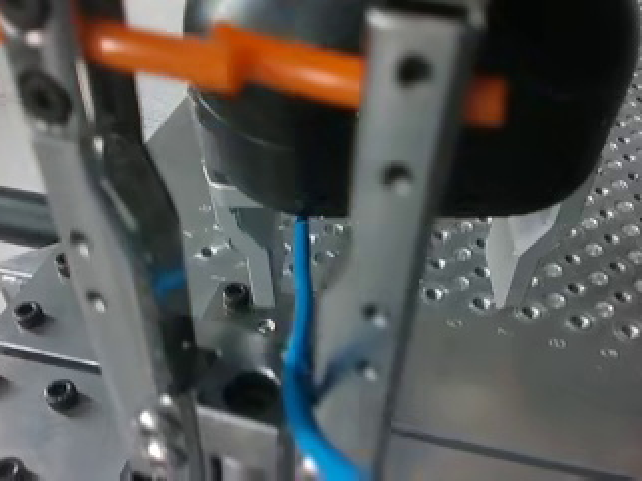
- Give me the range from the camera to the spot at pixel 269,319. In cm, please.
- It's roughly 23.3 cm from the lens.
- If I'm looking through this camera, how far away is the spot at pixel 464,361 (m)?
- Its depth is about 0.229 m.
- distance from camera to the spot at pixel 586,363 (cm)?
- 23.1 cm.
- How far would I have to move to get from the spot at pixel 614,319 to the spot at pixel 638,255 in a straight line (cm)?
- About 5.1 cm apart.
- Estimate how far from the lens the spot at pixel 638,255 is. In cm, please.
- I'd estimate 28.3 cm.
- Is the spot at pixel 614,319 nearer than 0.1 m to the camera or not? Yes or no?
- no
